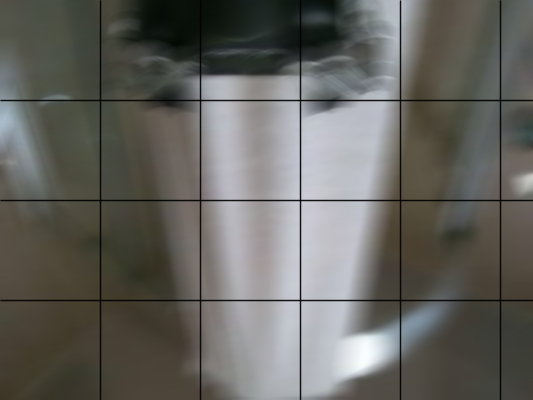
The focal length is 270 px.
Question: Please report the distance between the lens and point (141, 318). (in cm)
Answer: approx. 46.2 cm

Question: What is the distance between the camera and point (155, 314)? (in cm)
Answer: approx. 45.4 cm

